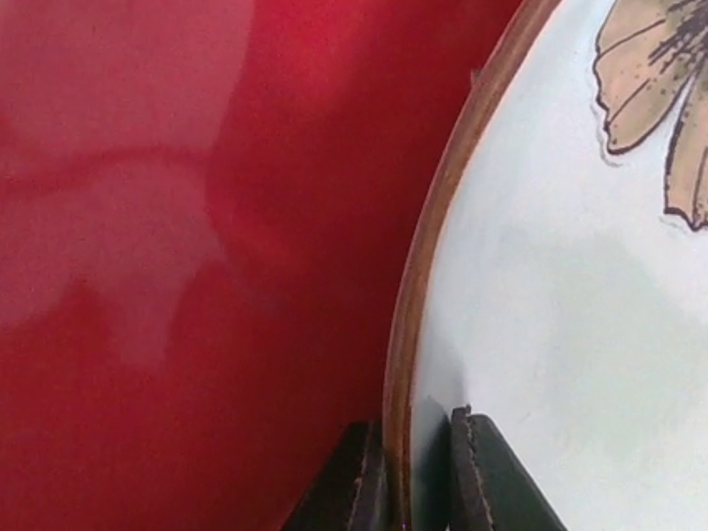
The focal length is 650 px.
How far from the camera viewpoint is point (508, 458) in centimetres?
7.7

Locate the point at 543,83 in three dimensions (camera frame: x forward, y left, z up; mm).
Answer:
(94, -29, 27)

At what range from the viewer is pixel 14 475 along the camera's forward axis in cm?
8.4

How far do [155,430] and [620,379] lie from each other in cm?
7.8

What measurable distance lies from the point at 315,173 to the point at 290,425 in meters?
0.037

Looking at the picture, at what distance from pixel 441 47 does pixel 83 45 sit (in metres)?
0.048

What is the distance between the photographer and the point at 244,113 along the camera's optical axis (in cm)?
8.4

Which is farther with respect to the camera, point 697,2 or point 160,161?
point 697,2

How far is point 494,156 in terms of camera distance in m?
0.094

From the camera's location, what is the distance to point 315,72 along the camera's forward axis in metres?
0.086

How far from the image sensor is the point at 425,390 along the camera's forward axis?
94 mm

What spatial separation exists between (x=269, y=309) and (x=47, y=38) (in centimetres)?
4.3

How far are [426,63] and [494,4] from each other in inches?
0.59

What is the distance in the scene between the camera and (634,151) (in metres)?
0.106

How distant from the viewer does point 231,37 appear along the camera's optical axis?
81 millimetres

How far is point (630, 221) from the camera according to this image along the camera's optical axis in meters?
0.108

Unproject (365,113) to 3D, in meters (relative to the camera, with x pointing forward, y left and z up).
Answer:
(0.091, -0.002, 0.021)

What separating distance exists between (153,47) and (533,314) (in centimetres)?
6.8

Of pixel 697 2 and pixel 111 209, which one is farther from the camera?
pixel 697 2

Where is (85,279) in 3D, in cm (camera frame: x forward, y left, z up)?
(8.3, 3.3, -0.2)
